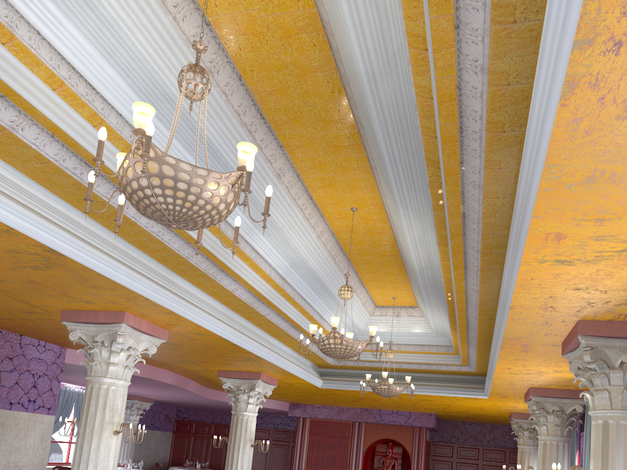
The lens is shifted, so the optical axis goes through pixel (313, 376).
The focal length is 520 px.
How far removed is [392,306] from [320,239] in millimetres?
4028

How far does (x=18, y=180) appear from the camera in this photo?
461 cm

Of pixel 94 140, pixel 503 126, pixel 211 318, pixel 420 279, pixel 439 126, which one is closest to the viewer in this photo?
pixel 503 126

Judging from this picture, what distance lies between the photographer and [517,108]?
314 cm

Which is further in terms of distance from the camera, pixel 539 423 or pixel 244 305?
pixel 539 423

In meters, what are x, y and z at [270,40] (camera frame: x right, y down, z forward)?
(-0.35, -2.75, 4.30)

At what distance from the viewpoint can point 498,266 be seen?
5.60m

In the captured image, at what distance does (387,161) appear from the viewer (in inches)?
197

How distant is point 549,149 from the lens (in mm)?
2588

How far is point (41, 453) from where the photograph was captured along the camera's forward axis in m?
10.3

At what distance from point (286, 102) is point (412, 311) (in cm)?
683

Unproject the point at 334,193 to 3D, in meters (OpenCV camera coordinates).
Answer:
(0.26, -2.34, 6.71)

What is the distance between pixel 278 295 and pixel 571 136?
6201 millimetres

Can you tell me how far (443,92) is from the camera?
3.20m

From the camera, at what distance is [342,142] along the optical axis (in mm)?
5598

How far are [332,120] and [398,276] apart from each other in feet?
14.9

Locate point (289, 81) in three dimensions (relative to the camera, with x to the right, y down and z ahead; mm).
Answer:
(-219, -2669, 4755)

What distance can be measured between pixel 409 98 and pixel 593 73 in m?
2.10

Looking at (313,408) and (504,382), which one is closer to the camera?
(504,382)

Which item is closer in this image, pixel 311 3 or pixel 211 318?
pixel 311 3

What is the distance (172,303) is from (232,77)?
2.79m

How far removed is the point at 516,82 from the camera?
2.92 meters

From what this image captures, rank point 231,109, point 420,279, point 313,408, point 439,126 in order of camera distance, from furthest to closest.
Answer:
point 313,408, point 420,279, point 231,109, point 439,126
